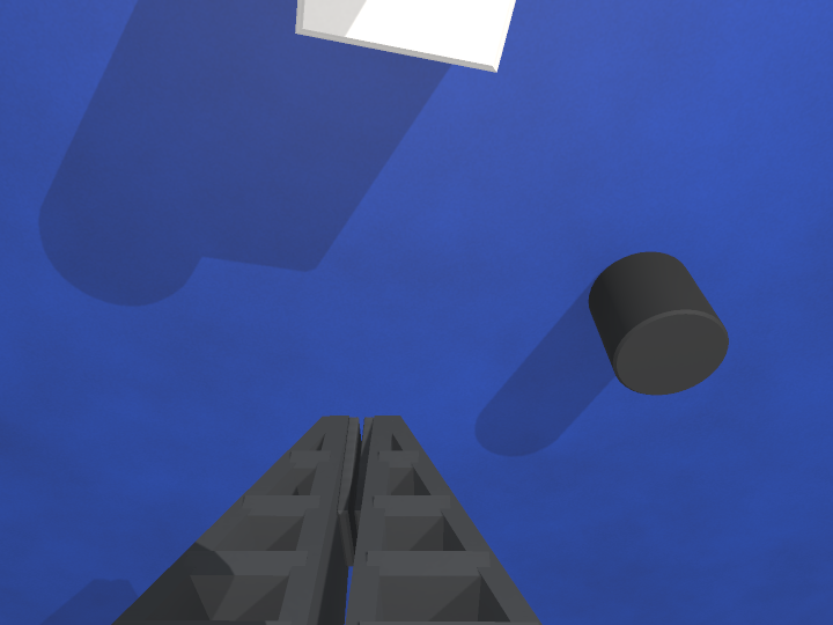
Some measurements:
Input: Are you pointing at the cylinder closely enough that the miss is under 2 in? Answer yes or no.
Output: no
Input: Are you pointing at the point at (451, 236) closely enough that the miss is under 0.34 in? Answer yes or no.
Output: no
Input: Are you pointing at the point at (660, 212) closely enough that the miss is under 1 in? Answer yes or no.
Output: no
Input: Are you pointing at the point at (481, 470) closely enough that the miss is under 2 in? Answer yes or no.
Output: no
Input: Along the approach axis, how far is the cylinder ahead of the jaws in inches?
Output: 2
